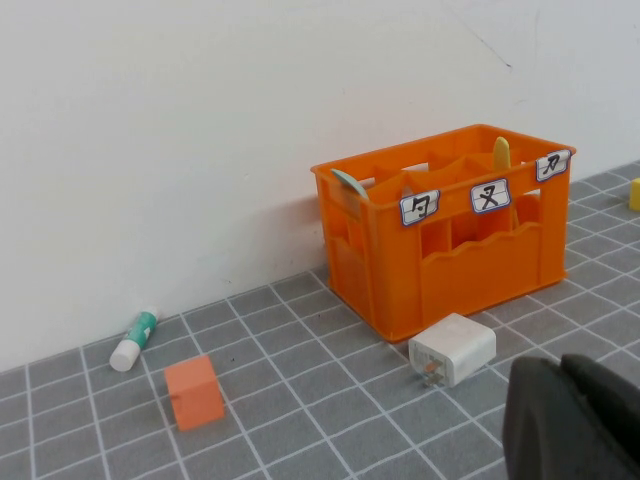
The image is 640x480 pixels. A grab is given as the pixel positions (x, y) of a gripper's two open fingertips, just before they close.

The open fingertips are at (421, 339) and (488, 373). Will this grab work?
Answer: No

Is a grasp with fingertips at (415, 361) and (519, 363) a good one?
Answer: No

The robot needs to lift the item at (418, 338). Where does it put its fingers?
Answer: [[423, 382], [499, 342]]

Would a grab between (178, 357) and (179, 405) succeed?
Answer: No

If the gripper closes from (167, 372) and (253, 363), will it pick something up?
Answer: No

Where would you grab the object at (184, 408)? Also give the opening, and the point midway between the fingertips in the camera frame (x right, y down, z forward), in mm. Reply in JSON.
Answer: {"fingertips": [[160, 414], [232, 390]], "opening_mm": 58, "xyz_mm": [-95, 122, 483]}

